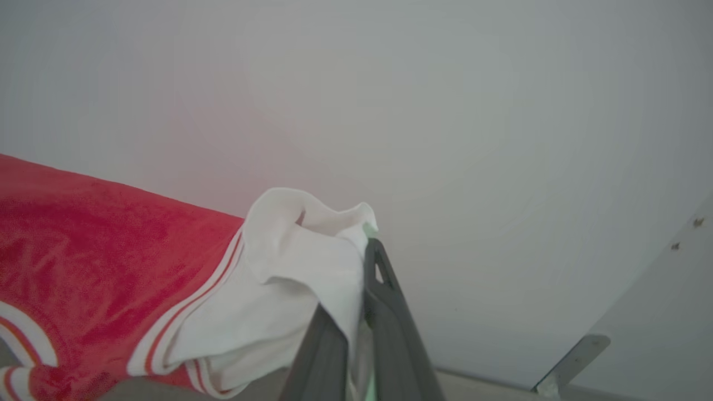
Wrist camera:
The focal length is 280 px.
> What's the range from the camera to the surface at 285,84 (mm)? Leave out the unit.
254
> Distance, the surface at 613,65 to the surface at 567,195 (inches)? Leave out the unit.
4.6
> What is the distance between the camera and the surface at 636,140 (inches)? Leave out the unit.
9.1
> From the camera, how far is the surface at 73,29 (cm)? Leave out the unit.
25.5
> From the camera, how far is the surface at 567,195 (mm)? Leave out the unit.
264
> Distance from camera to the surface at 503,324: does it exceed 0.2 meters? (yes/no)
Yes
